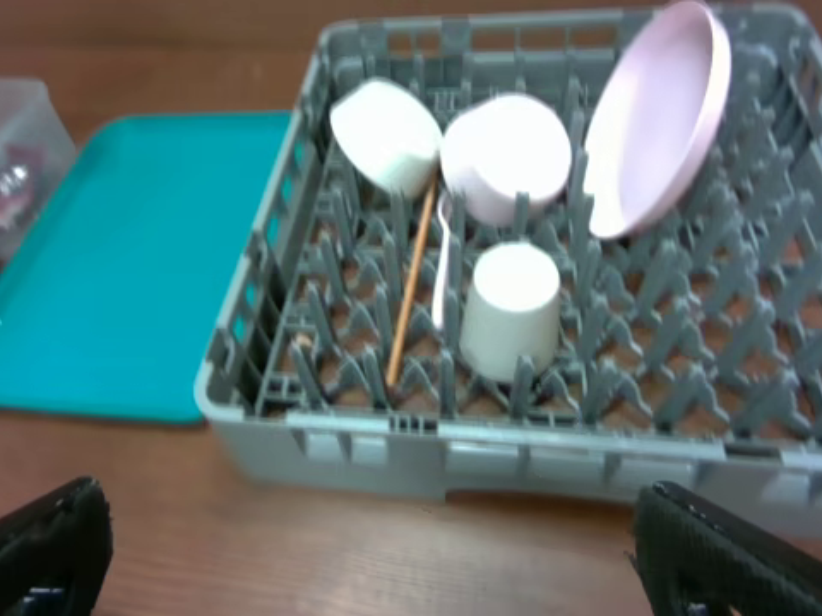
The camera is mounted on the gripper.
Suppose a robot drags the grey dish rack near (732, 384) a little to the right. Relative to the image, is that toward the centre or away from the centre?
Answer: Away from the centre
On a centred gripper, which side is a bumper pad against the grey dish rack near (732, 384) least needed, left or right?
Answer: Left
